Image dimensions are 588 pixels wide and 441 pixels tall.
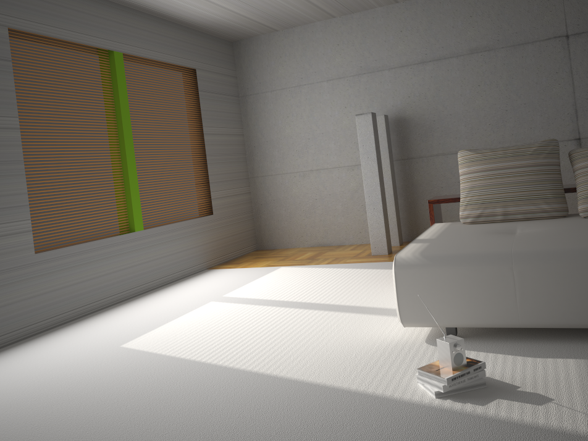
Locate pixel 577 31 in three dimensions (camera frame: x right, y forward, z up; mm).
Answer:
(3308, 6165, 2193)

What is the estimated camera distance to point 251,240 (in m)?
8.12

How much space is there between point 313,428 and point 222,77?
6.09 metres

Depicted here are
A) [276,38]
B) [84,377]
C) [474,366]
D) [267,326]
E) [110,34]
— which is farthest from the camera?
[276,38]

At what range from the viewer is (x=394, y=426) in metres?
2.34

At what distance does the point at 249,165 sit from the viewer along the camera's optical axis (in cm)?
813

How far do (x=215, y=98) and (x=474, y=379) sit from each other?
574 centimetres

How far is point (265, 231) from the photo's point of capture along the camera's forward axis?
8167mm

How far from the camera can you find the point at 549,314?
300 centimetres

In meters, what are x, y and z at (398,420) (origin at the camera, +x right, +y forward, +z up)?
(0.44, 2.39, -0.84)

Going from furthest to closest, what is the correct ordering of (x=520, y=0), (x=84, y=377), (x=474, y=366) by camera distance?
(x=520, y=0) > (x=84, y=377) > (x=474, y=366)

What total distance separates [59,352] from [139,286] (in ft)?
5.91

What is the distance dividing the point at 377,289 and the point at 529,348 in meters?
1.86

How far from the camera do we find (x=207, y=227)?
7.09 meters

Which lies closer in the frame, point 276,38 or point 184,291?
point 184,291

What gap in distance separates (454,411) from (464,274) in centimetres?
94

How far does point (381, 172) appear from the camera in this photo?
650 cm

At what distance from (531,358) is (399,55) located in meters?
5.05

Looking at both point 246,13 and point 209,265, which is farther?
point 209,265

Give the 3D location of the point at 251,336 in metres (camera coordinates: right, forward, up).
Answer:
(-0.29, 3.88, -0.80)

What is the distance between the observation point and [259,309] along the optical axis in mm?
4601

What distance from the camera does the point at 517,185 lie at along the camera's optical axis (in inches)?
165

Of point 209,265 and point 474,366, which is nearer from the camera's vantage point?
point 474,366
